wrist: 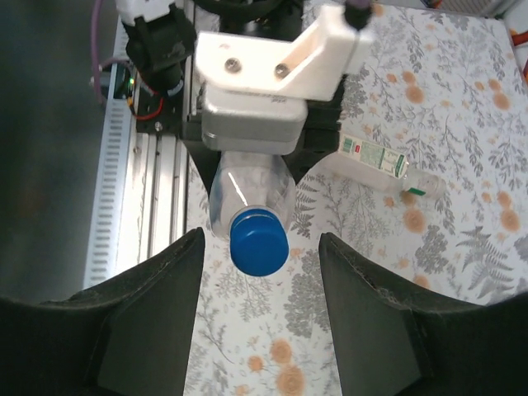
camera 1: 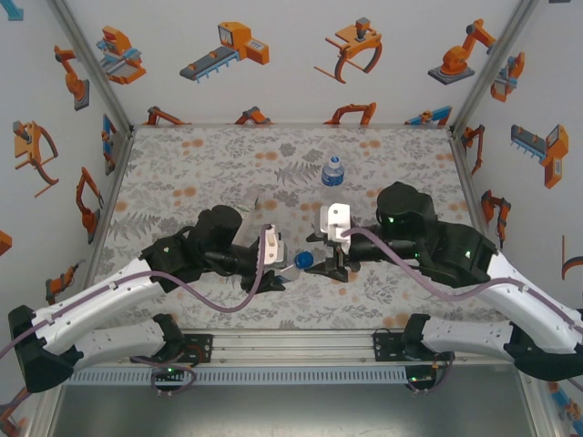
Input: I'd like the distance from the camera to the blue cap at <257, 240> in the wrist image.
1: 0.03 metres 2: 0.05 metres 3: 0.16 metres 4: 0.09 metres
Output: 3
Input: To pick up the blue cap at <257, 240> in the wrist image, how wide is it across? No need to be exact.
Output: 0.03 metres
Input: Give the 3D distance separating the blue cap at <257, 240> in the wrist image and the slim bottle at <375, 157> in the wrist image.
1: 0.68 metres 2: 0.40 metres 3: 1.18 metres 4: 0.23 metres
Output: 2
